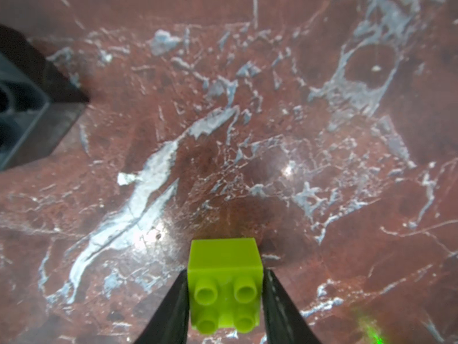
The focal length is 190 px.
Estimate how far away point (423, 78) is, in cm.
8.1
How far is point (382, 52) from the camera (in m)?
0.077
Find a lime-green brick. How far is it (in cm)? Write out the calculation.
Pixel: (225, 264)
Endpoints: (188, 287), (261, 285)
Apparent span = sqrt((261 - 188)^2 + (287 - 285)^2) = 73 px
Physical span ≈ 3.1 cm
Distance = focal length * physical span / apparent span = 190 * 3.1 / 73 = 8.1 cm
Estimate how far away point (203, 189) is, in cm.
9.0
